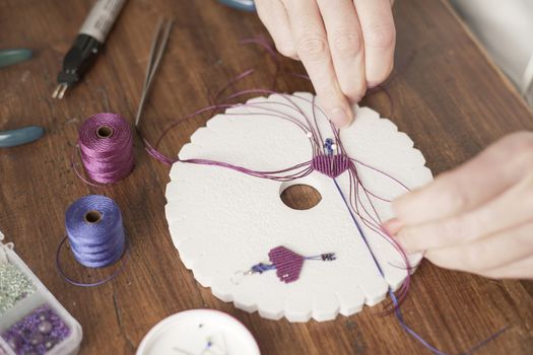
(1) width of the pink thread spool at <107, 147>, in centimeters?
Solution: around 3.0cm
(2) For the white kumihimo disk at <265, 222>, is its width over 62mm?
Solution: yes
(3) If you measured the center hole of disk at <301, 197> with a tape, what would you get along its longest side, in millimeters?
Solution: around 24mm
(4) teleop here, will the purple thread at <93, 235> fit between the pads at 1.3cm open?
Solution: no
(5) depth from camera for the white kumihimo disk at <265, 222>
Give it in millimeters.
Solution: around 563mm
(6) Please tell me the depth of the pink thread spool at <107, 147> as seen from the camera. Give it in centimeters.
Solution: around 56.4cm
